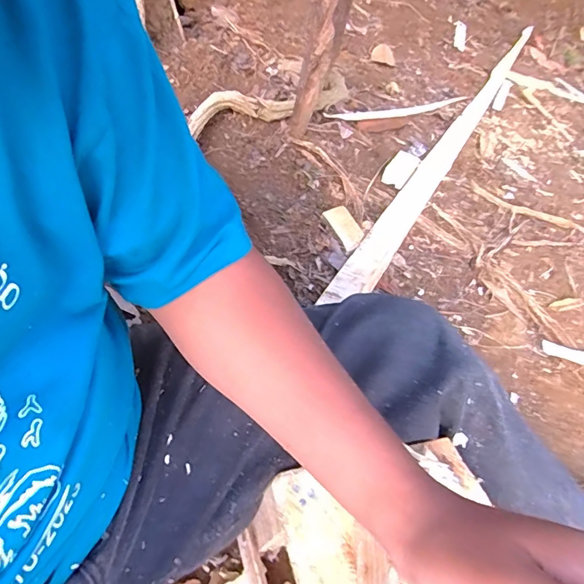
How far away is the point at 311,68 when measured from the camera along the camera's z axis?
77.0cm

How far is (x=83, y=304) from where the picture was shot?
26.8 centimetres

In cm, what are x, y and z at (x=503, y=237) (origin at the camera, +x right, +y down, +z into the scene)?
(39.9, -10.6, 85.4)

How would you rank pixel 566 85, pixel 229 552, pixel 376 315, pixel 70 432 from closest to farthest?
pixel 70 432 < pixel 376 315 < pixel 229 552 < pixel 566 85

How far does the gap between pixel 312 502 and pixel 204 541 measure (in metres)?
0.099

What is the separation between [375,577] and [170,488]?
0.542 feet

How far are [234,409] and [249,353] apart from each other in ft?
0.408

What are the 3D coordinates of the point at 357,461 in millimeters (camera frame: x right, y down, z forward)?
(36, 92, 258)

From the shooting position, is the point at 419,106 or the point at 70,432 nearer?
the point at 70,432

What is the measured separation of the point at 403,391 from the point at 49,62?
361 millimetres

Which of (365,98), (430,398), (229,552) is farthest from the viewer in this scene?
(365,98)

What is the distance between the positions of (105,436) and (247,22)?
3.584ft

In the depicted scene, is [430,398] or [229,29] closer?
[430,398]

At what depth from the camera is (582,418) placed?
0.720 meters

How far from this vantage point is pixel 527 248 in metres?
0.871

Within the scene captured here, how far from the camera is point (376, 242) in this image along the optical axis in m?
0.773

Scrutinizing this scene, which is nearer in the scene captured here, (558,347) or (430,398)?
(430,398)

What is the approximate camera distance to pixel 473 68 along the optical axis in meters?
1.392

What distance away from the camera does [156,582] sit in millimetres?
353

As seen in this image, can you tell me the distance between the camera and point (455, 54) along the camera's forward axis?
1.415 metres

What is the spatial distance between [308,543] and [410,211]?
657 millimetres

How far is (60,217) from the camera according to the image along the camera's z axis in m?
0.214

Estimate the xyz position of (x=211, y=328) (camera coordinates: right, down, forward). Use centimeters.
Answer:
(-5.5, 2.3, 30.3)
